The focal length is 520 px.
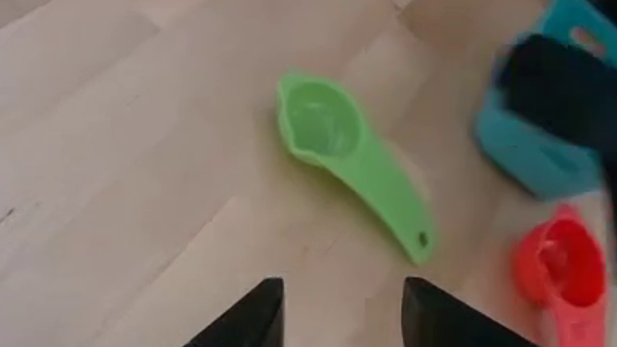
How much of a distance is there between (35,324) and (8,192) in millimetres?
60

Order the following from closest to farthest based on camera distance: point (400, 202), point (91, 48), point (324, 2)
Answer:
point (91, 48)
point (400, 202)
point (324, 2)

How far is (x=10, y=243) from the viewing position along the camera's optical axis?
21.3cm

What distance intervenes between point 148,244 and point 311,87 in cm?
13.0

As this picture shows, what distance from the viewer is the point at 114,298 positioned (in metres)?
0.22

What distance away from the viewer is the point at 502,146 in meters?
0.36

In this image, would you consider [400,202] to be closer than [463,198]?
Yes

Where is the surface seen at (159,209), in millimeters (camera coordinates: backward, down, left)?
(-250, 18, 74)

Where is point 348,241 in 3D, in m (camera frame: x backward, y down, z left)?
(-0.293, 0.039, -0.022)

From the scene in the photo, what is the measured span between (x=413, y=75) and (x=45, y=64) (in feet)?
0.80

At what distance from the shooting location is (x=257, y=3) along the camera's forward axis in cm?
34.3

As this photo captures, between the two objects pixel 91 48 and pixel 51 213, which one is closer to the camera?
pixel 51 213

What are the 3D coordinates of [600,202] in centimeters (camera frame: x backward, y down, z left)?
(-42.5, 2.4, -23.9)

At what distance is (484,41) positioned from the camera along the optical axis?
0.44m

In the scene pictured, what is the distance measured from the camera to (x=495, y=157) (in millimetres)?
369

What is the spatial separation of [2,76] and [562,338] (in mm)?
341

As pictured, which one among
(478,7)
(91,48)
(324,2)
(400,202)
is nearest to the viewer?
(91,48)

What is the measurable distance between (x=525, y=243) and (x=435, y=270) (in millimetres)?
74

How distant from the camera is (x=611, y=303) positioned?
14.84 inches

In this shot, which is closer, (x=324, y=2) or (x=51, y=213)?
(x=51, y=213)

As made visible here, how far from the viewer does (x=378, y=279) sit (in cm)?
29.1

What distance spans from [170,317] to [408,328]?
0.16 m

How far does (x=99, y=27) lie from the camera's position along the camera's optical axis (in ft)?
0.92
